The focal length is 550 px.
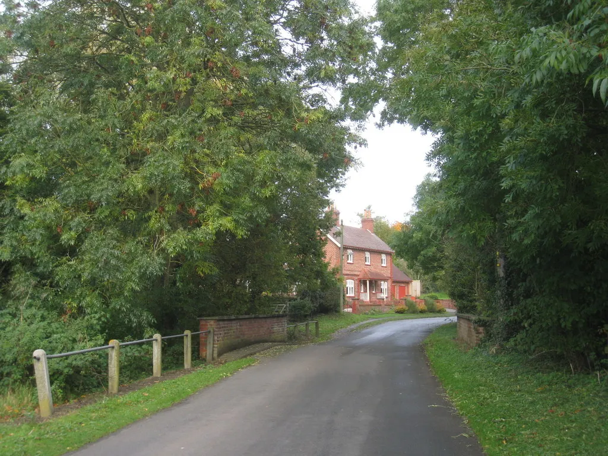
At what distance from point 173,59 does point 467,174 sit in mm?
7313

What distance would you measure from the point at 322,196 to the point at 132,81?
10.8 m

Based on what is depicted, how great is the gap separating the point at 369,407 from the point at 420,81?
5.62 meters

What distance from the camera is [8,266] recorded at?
13633 mm

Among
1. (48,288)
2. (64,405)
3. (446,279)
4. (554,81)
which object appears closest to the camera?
(554,81)

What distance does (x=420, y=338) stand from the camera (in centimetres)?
2280

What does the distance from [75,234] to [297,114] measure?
19.7 ft

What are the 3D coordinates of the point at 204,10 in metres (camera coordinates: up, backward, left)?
(5.01, -12.62, 2.30)

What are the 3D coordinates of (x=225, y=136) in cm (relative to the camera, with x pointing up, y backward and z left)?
(209, -1255, 179)

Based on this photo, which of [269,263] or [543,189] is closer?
[543,189]

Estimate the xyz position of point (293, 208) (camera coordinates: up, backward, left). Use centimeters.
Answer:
(71, -2023, 41)

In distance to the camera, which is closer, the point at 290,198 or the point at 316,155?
the point at 316,155

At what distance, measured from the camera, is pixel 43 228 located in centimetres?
1201

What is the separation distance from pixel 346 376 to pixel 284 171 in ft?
16.2

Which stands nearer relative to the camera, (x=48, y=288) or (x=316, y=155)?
(x=48, y=288)

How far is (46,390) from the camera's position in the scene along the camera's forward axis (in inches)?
307

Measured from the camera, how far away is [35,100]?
13.1 m

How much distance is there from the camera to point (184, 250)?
11898mm

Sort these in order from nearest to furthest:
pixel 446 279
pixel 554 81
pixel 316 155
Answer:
1. pixel 554 81
2. pixel 316 155
3. pixel 446 279

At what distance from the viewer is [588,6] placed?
520cm

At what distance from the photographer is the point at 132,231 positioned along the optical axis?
516 inches

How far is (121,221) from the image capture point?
12922 mm

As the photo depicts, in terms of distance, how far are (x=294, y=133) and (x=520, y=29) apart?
752cm
